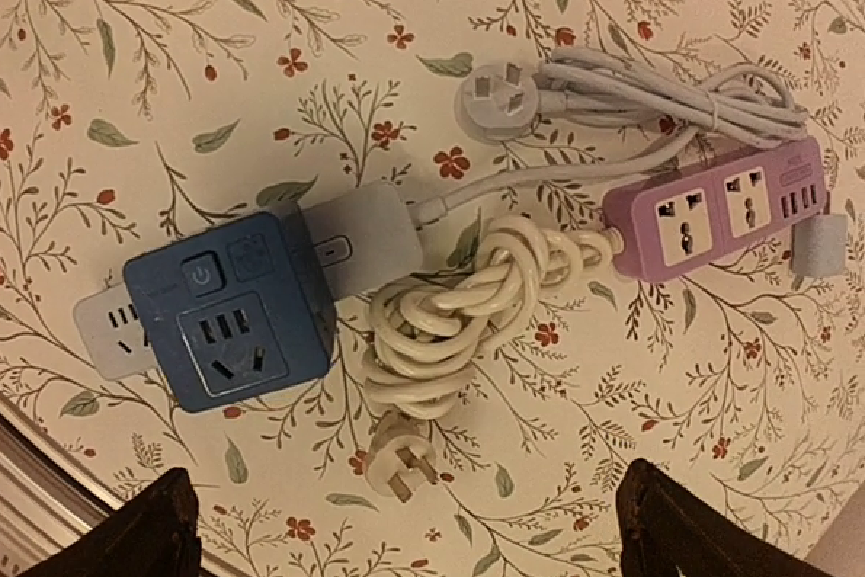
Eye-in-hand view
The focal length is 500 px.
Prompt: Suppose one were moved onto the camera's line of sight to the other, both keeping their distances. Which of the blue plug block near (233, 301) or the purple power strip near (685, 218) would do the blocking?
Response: the blue plug block

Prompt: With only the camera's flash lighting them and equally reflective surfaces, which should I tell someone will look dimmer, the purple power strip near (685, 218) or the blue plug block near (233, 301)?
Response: the purple power strip

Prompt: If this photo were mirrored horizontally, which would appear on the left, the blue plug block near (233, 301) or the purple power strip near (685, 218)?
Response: the purple power strip

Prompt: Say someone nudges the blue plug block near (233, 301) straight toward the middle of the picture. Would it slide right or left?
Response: right

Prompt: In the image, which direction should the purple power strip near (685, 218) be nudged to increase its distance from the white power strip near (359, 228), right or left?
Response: right

